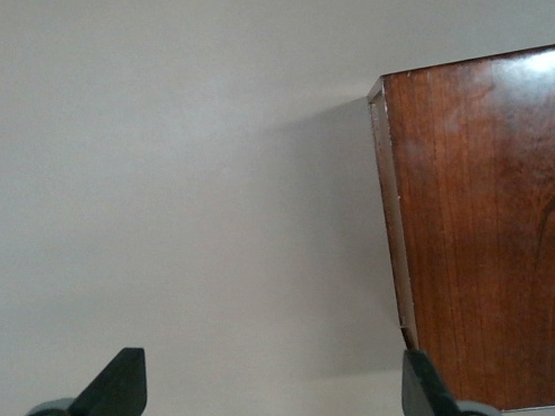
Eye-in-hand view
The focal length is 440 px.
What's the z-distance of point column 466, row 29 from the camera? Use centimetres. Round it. 56 centimetres
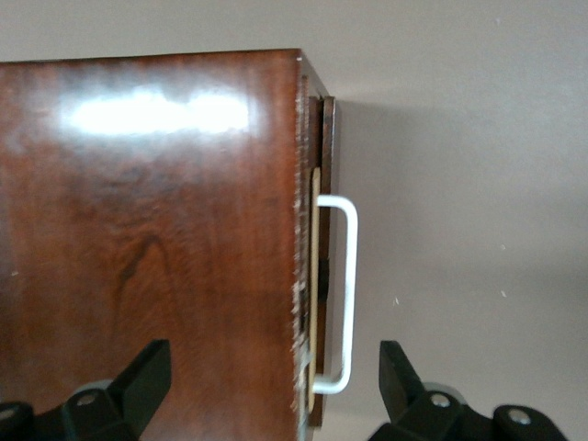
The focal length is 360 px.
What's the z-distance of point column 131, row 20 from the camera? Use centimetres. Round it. 43 centimetres
